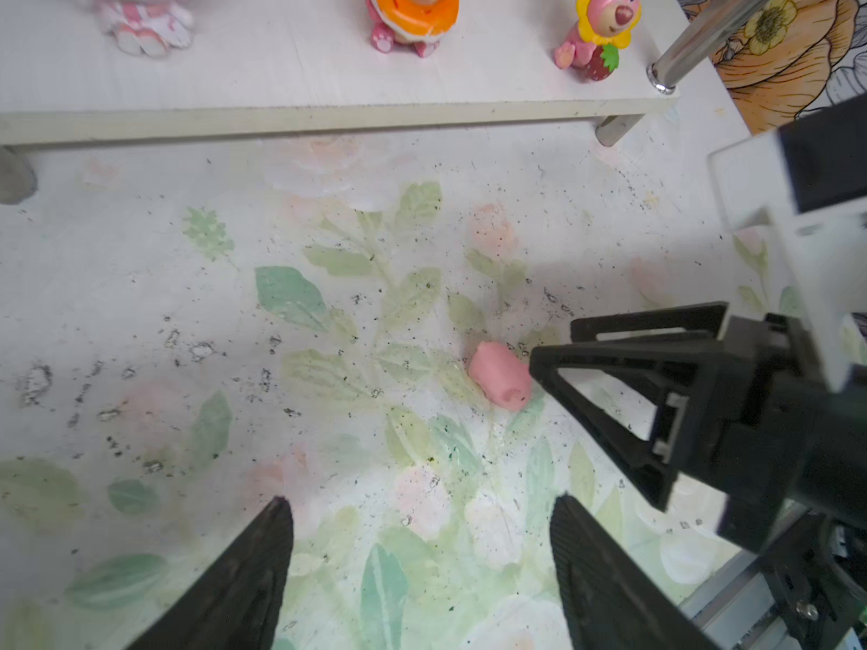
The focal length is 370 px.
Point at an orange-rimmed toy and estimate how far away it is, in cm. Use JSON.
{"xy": [411, 23], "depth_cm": 19.5}
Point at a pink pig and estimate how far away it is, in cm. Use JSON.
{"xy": [606, 23], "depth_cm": 24.6}
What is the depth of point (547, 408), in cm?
26.4
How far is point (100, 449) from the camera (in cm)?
17.6
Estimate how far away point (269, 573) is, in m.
0.08
